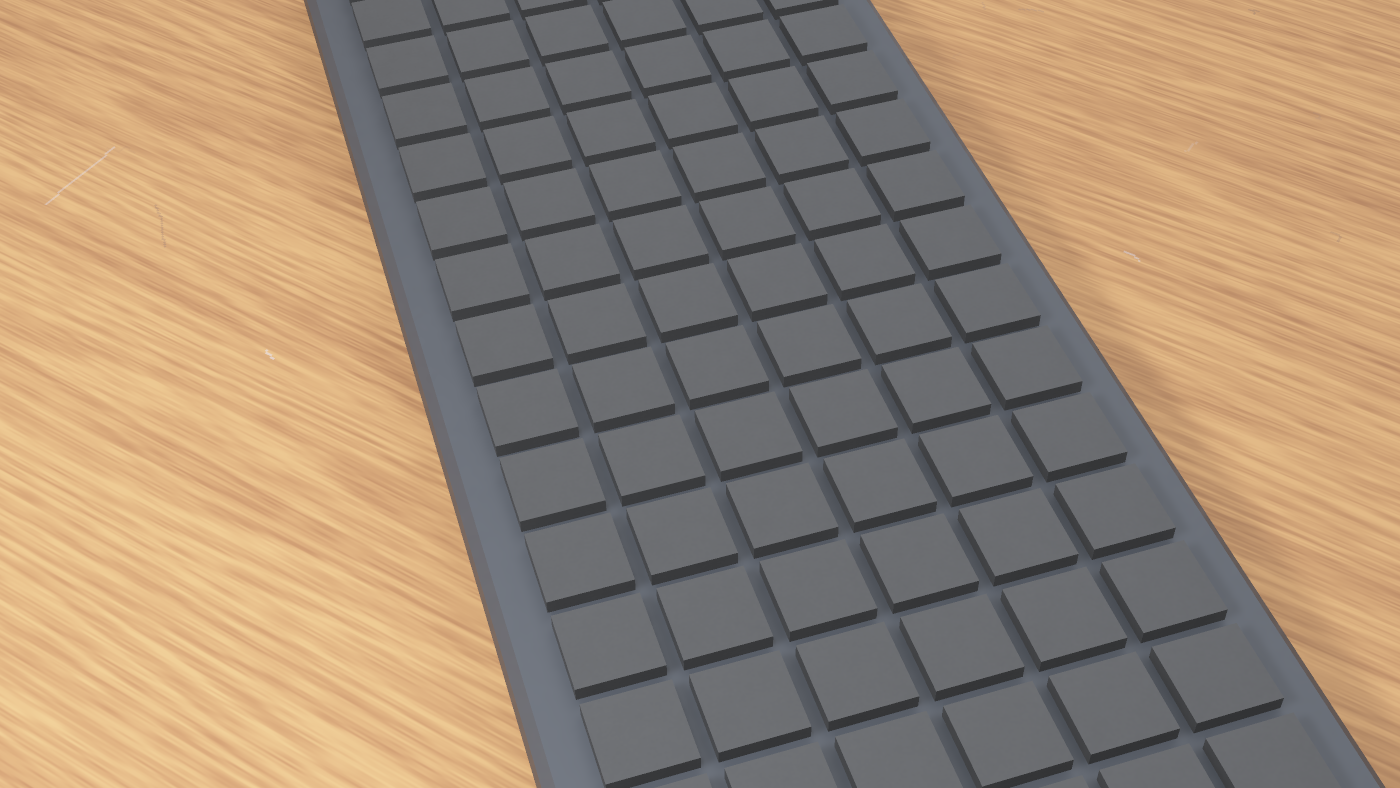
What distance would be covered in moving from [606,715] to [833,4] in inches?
8.14

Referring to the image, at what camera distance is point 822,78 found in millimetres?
423

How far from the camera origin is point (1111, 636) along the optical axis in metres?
0.317

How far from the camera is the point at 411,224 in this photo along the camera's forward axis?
1.296 ft

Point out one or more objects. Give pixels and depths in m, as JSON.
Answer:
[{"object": "keyboard", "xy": [786, 420], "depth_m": 0.351}]

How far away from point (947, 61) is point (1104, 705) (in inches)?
7.81

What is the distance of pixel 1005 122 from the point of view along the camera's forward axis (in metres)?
0.438

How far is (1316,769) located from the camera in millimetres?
298

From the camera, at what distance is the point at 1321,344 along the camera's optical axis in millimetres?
387

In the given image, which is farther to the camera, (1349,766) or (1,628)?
(1,628)

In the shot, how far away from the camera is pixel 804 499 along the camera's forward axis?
1.109 ft

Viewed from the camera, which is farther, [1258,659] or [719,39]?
[719,39]

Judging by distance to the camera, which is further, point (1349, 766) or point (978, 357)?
point (978, 357)

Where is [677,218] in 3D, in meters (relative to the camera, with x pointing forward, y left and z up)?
(0.391, 0.005, 0.037)

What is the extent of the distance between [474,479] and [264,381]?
0.063m

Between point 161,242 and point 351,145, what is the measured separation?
0.047 meters

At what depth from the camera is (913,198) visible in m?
0.394

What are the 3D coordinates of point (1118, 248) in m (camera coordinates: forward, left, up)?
(0.408, -0.092, 0.032)
